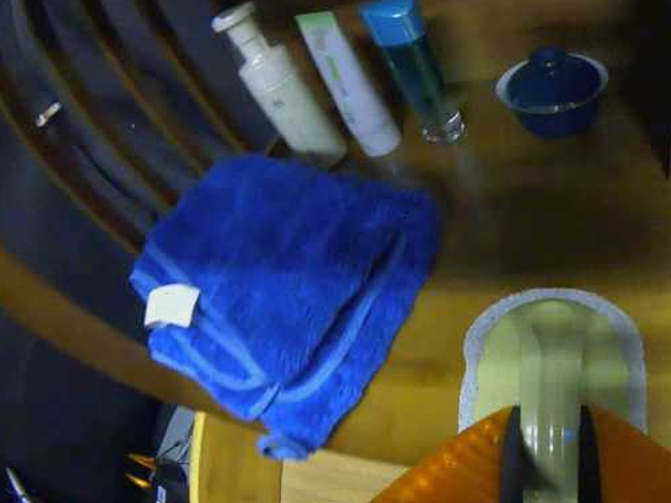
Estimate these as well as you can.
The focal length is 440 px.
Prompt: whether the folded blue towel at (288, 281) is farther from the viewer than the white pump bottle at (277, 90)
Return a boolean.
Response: false

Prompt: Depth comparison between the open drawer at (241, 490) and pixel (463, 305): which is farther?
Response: open drawer at (241, 490)

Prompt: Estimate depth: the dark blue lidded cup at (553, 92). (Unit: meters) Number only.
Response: 0.234

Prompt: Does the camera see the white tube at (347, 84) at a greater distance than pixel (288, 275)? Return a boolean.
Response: true

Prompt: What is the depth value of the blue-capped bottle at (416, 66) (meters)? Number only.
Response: 0.272

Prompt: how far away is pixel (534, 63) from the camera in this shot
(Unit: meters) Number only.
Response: 0.247

